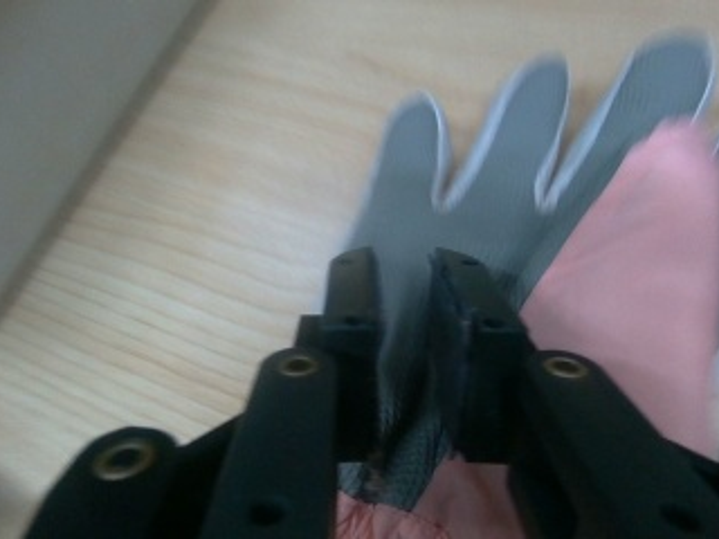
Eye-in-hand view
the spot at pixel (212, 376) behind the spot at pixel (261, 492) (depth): 10.8 cm
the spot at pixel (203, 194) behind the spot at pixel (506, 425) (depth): 11.5 cm
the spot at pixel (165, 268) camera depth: 18.0 cm
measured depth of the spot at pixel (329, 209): 17.7 cm
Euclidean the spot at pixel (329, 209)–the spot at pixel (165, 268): 6.4 cm
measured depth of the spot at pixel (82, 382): 16.5 cm
